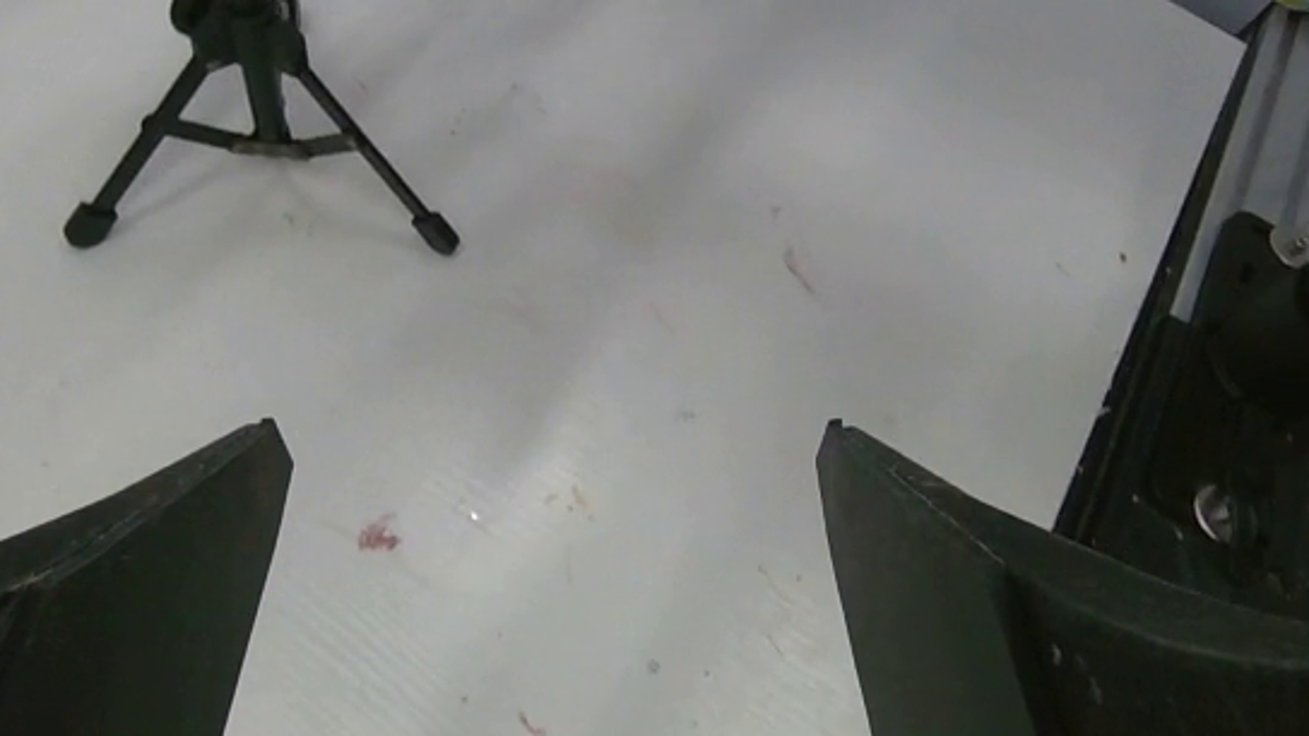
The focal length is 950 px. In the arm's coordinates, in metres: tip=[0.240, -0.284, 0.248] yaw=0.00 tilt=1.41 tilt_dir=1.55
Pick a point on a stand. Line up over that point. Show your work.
Stand: at (244, 27)
Going straight down, the gripper lands at: (483, 699)
Error right in the image ~ -0.108 m
Error up in the image ~ 0.220 m
Image right, in the arm's axes = (cos(yaw), sin(yaw)) = (cos(0.00), sin(0.00)) = (1.000, 0.000)
Image up, in the arm's axes = (-sin(yaw), cos(yaw)) = (0.000, 1.000)
Move = error right * image right + error up * image up = -0.108 * (1.000, 0.000) + 0.220 * (0.000, 1.000) = (-0.108, 0.220) m
Goal = tip + move = (0.240, -0.284) + (-0.108, 0.220) = (0.132, -0.064) m
Length of the move = sqrt((-0.108)**2 + 0.220**2) = 0.245 m
Lined up to begin with (within 0.02 m)? 0.245 >= 0.02, so no
